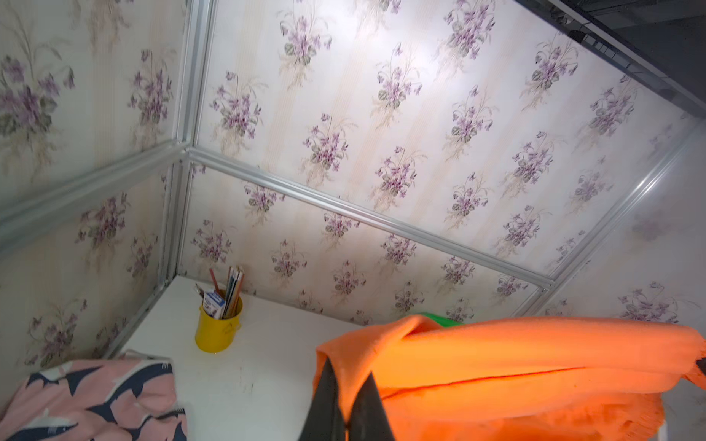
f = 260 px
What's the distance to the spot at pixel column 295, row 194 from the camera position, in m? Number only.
0.700
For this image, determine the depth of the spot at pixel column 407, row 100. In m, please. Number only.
0.640
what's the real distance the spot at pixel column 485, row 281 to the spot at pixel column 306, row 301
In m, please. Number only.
0.628
